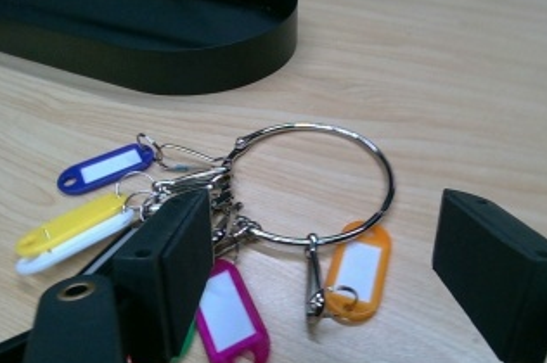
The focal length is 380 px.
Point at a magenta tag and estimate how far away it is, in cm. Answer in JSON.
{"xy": [231, 327], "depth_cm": 13.4}
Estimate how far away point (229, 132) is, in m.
0.21
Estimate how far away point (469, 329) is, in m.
0.14
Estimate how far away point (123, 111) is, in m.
0.23
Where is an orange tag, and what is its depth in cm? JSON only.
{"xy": [359, 267], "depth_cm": 15.2}
